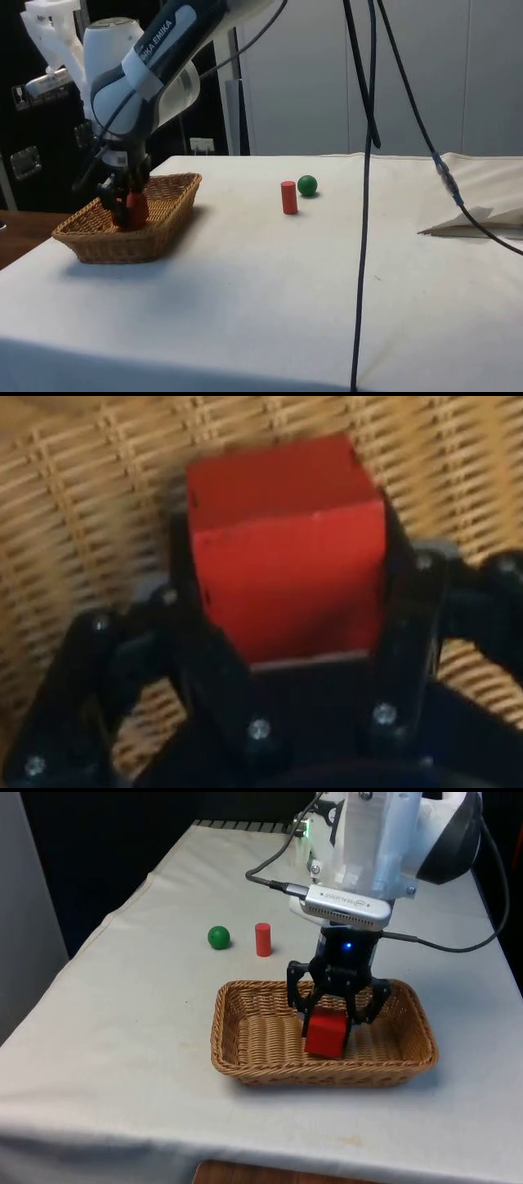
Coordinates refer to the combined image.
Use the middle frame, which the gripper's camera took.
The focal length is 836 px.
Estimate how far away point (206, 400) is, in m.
0.257
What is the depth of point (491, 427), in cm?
27.5
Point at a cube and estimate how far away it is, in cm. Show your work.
Position in the image: (286, 548)
Edges: (194, 568), (387, 539)
Apparent span = sqrt((387 - 194)^2 + (568 - 539)^2) = 195 px
Actual span: about 4.5 cm
Depth = focal length * actual span / apparent span = 836 * 4.5 / 195 = 19.3 cm
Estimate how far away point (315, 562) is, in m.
0.199
